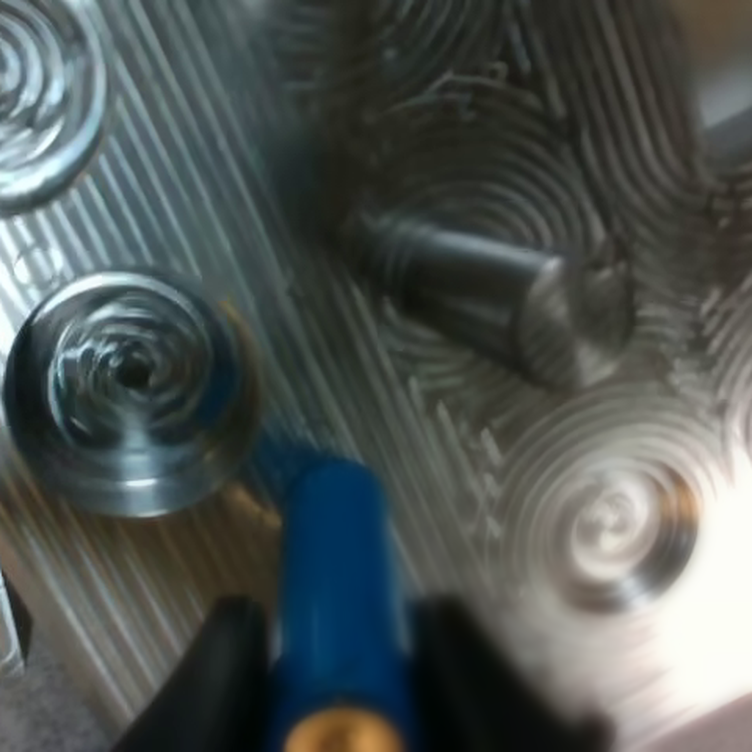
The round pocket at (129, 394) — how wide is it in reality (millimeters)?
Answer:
40 mm.
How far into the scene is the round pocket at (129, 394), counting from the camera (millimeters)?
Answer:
157 mm.
